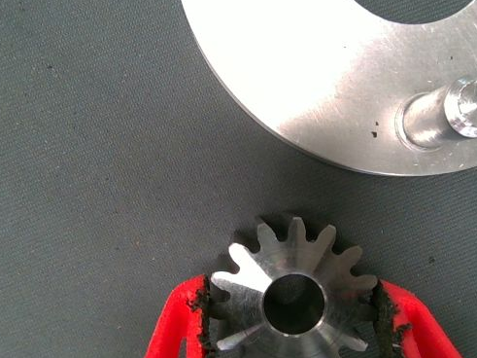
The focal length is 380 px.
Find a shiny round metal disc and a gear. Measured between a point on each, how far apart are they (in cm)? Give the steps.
Shiny round metal disc: pixel (329, 74), depth ≈ 10.8 cm
Gear: pixel (292, 308), depth ≈ 9.5 cm
Offset in the image plane ≈ 6.5 cm
Depth offset = 10.8 - 9.5 = 1.3 cm
Straight-line distance = √(offset in the image plane² + depth offset²) = √(6.5² + 1.3²) = 6.6 cm
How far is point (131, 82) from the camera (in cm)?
11.0
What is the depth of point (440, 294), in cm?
11.6
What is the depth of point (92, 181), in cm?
11.1
